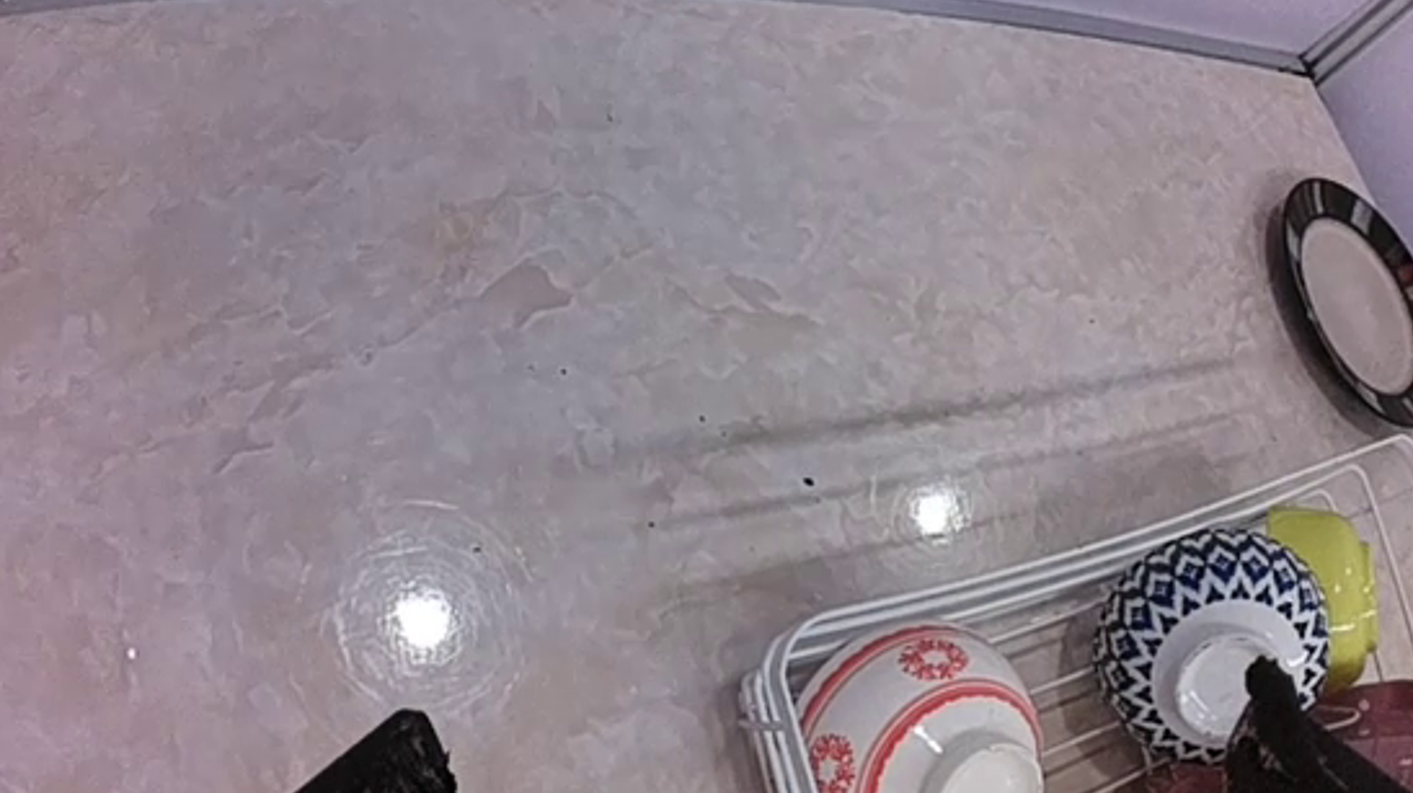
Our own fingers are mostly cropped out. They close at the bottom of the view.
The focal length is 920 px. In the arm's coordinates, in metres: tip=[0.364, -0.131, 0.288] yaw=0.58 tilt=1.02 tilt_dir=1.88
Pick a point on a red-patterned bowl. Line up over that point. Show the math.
Red-patterned bowl: pixel (920, 724)
Spot straight below the gripper: (552, 761)
Error right in the picture ~ 0.118 m
Error up in the picture ~ 0.016 m
Picture right, in the arm's axes = (cos(yaw), sin(yaw)) = (cos(0.58), sin(0.58)) = (0.836, 0.548)
Picture up, in the arm's axes = (-sin(yaw), cos(yaw)) = (-0.548, 0.836)
Move = error right * picture right + error up * picture up = 0.118 * (0.836, 0.548) + 0.016 * (-0.548, 0.836) = (0.090, 0.078) m
New position = tip + move = (0.364, -0.131) + (0.090, 0.078) = (0.454, -0.053) m
Distance to move = sqrt(0.090**2 + 0.078**2) = 0.119 m
Lined up already (within 0.02 m)? 0.119 >= 0.02, so no
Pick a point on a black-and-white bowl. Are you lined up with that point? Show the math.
Black-and-white bowl: pixel (1215, 600)
Spot straight below the gripper: (552, 761)
Error right in the picture ~ 0.254 m
Error up in the picture ~ 0.059 m
Picture right, in the arm's axes = (cos(yaw), sin(yaw)) = (cos(0.58), sin(0.58)) = (0.836, 0.548)
Picture up, in the arm's axes = (-sin(yaw), cos(yaw)) = (-0.548, 0.836)
Move = error right * picture right + error up * picture up = 0.254 * (0.836, 0.548) + 0.059 * (-0.548, 0.836) = (0.180, 0.189) m
New position = tip + move = (0.364, -0.131) + (0.180, 0.189) = (0.544, 0.058) m
Distance to move = sqrt(0.180**2 + 0.189**2) = 0.261 m
Lined up (within 0.02 m)? 0.261 >= 0.02, so no
